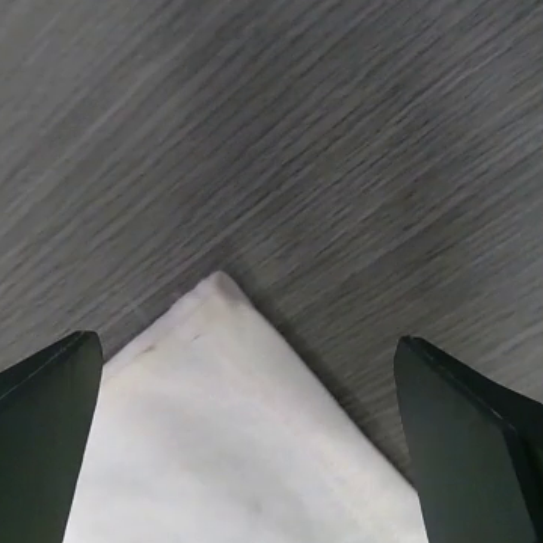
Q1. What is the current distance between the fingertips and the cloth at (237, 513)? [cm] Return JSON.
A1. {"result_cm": 7.9}

